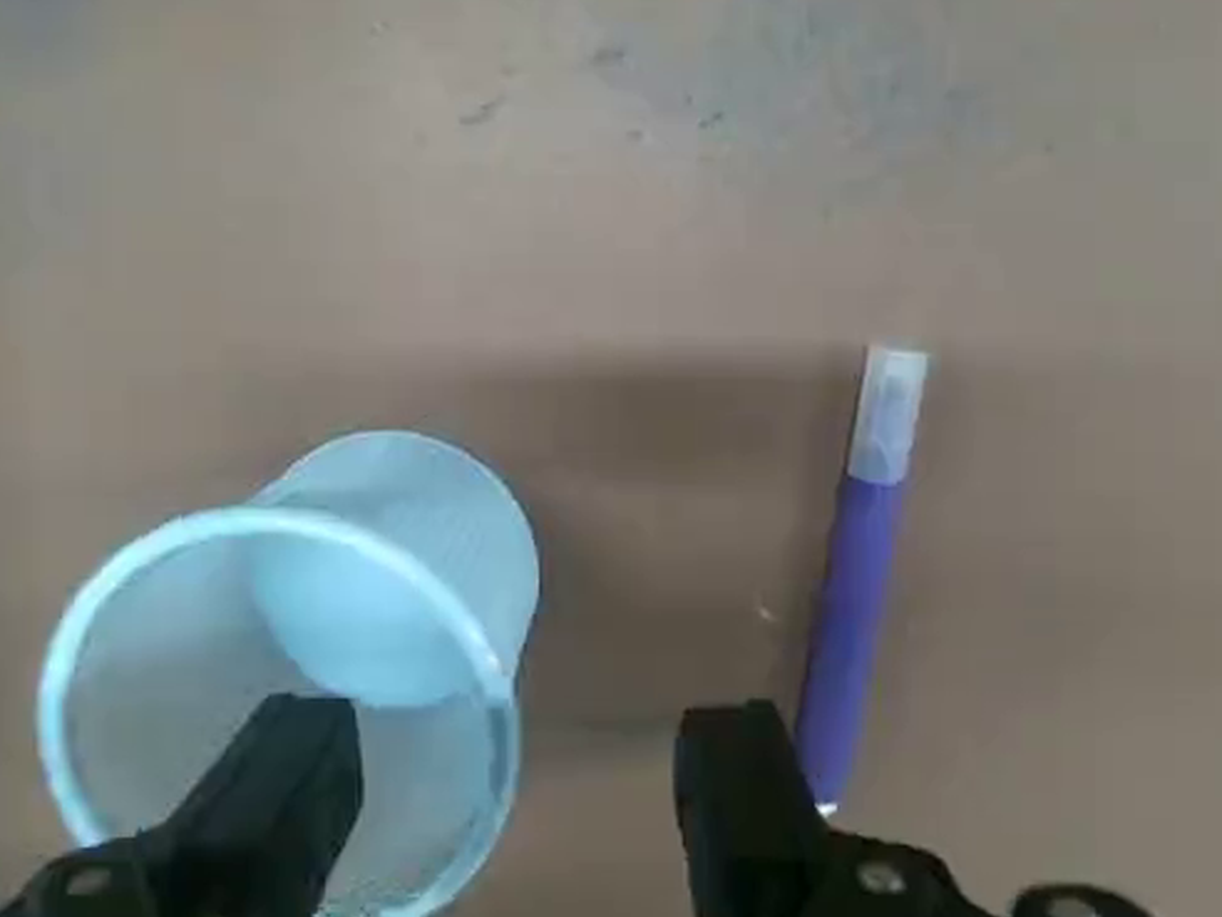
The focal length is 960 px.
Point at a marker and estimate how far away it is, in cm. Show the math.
Location: (858, 572)
Opposite edges: (825, 573), (886, 585)
Span in pixels = √((886 − 825)² + (585 − 573)²) = 62 px
Physical span ≈ 1.7 cm
Depth = focal length × physical span ÷ span in pixels = 960 × 1.7 ÷ 62 = 26.3 cm
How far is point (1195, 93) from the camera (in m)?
0.242
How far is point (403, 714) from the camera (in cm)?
26.6
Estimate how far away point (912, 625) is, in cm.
26.9
